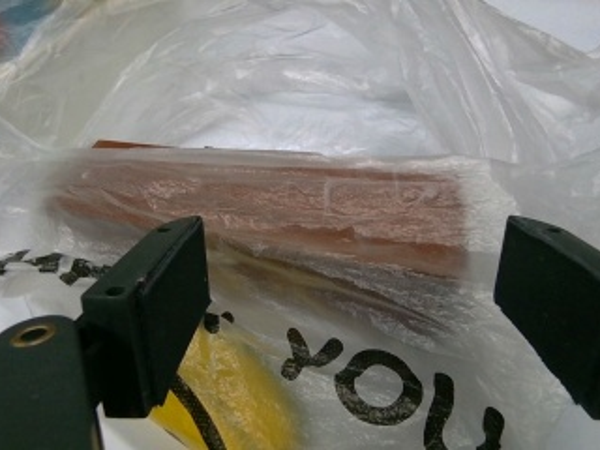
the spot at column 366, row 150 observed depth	25 centimetres
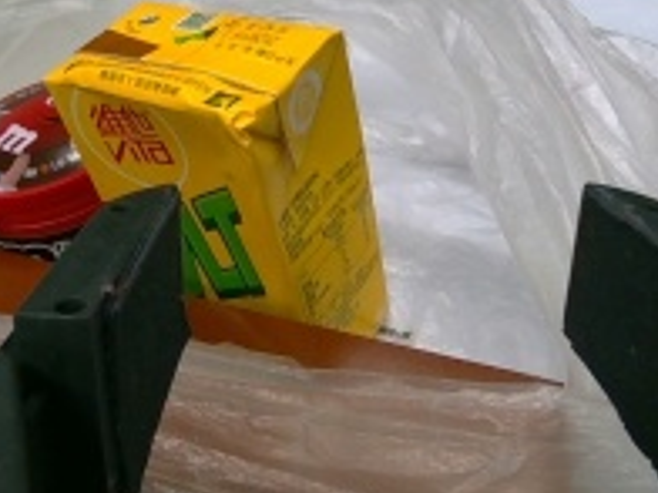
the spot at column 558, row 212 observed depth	17 centimetres
